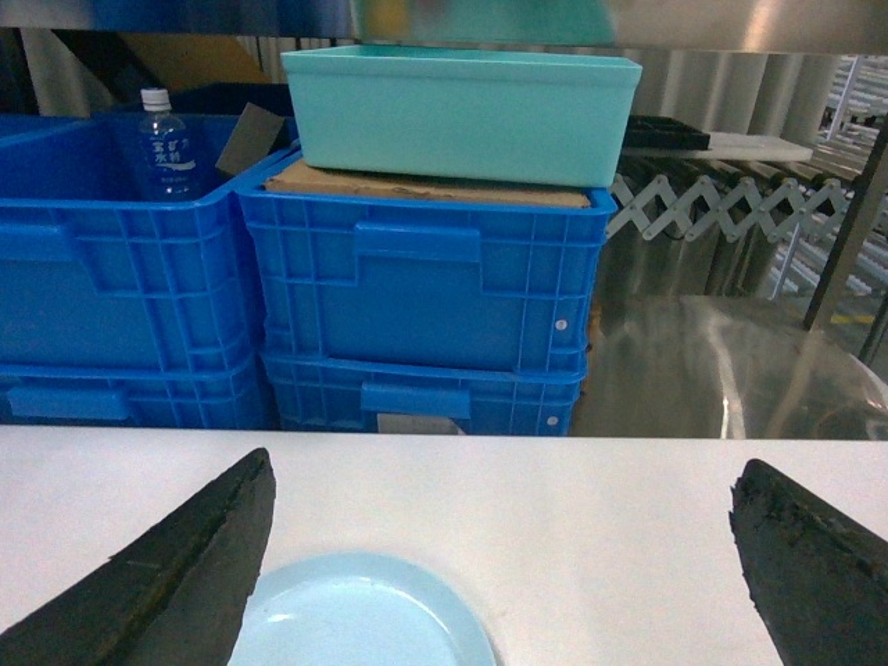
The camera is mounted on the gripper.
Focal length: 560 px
Q: What's the straight-line gap from fingertip to the tray at <362, 618>?
A: roughly 11.9 inches
